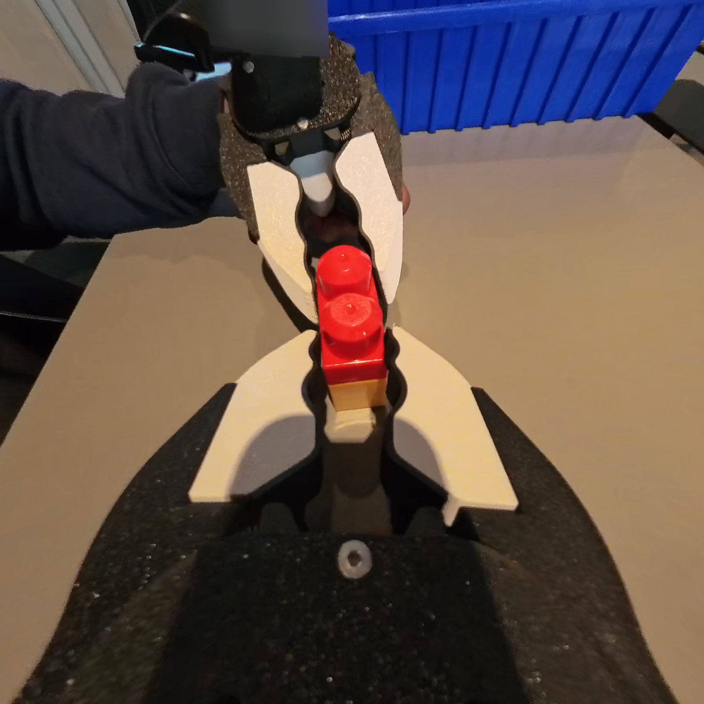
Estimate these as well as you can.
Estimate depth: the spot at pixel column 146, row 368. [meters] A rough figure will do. 0.21 meters.
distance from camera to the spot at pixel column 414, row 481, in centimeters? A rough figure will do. 7 centimeters.
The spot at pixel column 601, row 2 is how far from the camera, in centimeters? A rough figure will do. 26 centimeters.
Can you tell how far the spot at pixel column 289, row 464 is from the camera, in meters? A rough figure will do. 0.07 meters.
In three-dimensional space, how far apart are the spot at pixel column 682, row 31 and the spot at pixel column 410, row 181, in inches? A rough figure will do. 11 inches.
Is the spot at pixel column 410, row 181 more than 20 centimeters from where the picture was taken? Yes.
